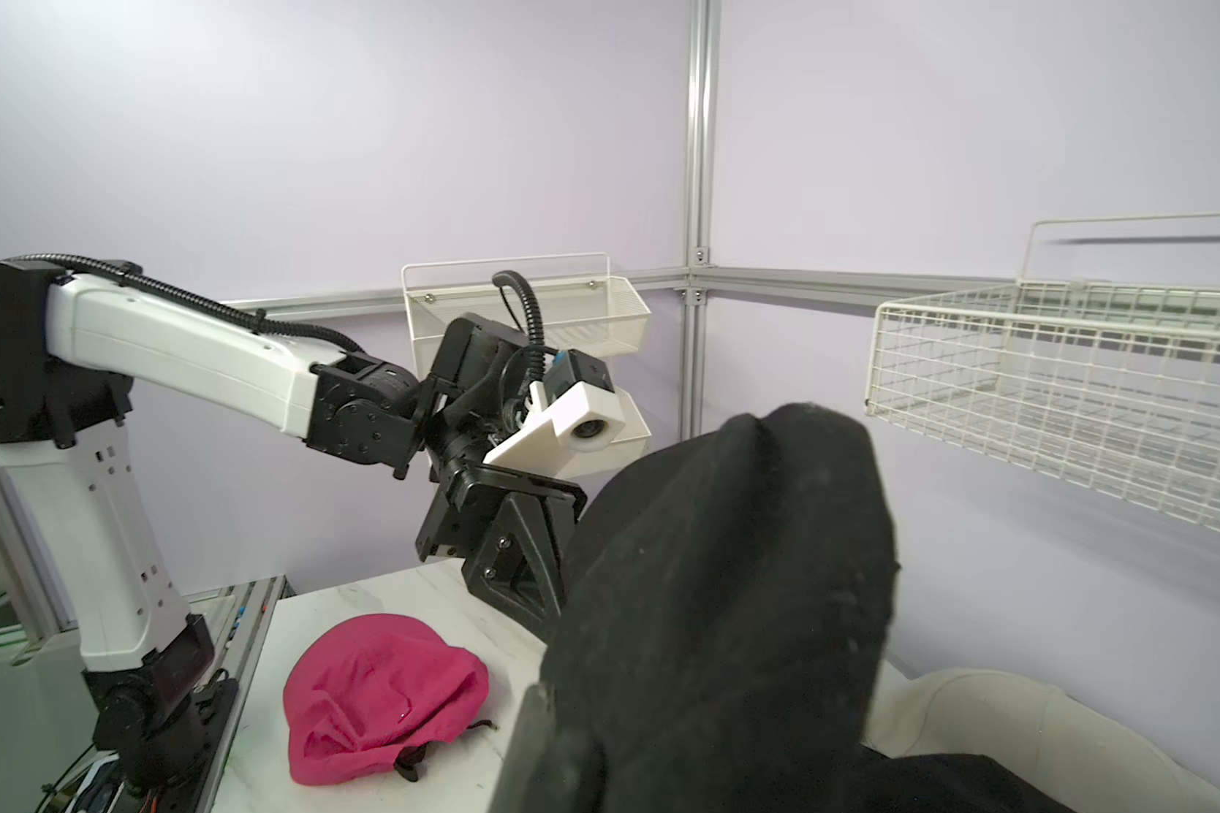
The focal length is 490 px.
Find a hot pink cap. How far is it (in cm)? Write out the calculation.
Location: (385, 692)
Opposite edges: (286, 715), (484, 666)
Span in the image = √((484 − 286)² + (715 − 666)²) = 204 px
Actual span ≈ 21.5 cm
Distance from the camera = focal length × actual span / span in the image = 490 × 21.5 / 204 = 51.6 cm
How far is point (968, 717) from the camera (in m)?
0.418
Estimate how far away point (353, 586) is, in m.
0.762
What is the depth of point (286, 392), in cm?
33.8
